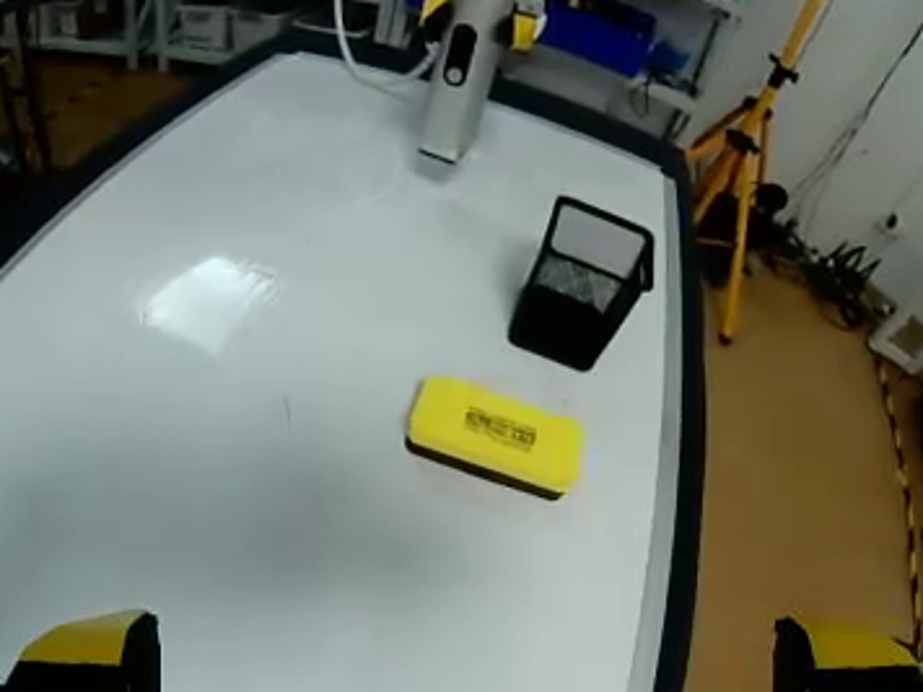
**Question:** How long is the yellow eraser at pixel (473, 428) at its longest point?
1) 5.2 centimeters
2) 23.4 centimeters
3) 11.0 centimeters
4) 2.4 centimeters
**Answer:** 3) 11.0 centimeters

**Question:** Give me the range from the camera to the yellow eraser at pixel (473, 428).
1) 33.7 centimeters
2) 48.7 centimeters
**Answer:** 1) 33.7 centimeters

